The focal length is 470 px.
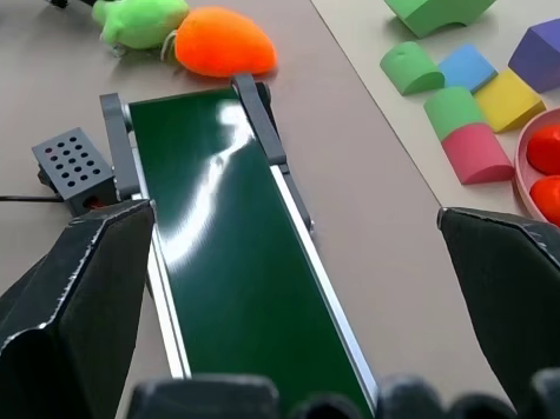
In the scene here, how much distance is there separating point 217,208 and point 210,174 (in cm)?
2.8

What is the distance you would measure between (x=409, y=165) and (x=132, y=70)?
0.912ft

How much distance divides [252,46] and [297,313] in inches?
10.81

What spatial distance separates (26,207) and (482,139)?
377mm

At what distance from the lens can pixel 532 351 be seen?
74 mm

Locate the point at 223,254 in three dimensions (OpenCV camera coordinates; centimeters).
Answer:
(-3.4, 2.7, 27.9)

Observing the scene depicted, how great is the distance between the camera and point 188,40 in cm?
41.6

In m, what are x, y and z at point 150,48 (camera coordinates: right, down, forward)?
(-0.131, -0.162, 0.456)

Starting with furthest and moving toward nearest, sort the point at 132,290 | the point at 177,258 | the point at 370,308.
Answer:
the point at 370,308 → the point at 177,258 → the point at 132,290

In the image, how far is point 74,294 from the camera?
61mm

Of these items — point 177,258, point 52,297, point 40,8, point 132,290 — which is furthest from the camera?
point 40,8

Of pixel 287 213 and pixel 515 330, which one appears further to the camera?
pixel 287 213

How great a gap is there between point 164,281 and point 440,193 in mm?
249

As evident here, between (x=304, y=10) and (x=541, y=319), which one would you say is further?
(x=304, y=10)

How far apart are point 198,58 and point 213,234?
0.21m

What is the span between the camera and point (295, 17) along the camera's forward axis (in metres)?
0.52

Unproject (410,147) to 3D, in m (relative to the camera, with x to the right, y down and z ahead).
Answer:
(0.118, -0.057, 0.425)

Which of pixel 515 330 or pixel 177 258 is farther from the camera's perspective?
pixel 177 258

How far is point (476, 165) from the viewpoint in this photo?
0.39m

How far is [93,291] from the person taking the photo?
0.07m

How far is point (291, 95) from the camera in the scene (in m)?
0.45

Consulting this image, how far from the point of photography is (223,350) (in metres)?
0.25

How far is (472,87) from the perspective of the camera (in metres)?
0.45
